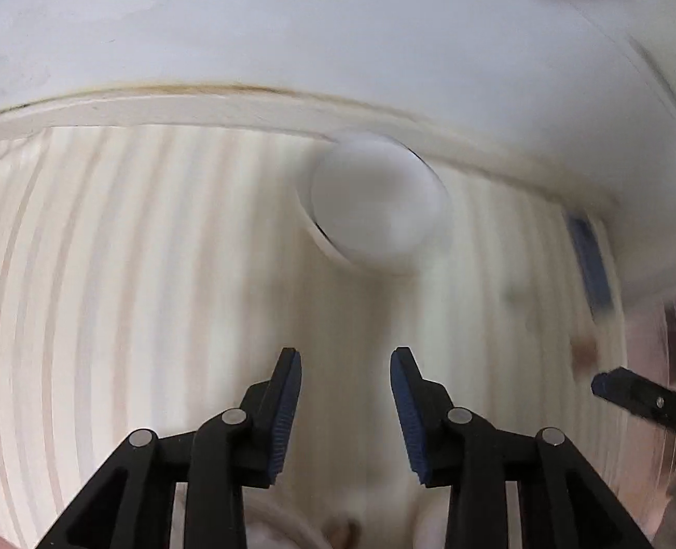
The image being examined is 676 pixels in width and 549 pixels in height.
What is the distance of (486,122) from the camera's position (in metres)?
0.278

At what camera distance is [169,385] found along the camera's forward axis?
0.210 metres

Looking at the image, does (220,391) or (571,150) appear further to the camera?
(571,150)

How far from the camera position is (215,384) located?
22.0cm

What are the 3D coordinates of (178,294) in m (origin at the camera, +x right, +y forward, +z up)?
(-0.126, 0.230, -0.016)

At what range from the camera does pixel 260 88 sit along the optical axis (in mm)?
247

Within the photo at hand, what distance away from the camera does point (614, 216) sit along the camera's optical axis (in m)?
0.409

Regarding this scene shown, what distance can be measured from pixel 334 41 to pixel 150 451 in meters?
0.273

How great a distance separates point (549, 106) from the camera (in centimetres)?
23.5

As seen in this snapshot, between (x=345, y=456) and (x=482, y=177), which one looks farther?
(x=482, y=177)

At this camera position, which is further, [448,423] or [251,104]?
[251,104]

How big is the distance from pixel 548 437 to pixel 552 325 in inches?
13.02

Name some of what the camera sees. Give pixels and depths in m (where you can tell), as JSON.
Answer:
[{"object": "white bowl", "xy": [375, 202]}, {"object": "worktop", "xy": [133, 293], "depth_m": 0.219}]

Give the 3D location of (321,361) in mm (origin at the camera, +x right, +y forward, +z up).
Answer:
(-13, 246, -69)

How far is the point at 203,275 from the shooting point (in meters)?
0.239

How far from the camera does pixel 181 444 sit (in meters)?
0.086

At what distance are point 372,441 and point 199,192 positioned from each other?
0.259 meters

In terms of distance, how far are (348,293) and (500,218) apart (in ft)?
0.699
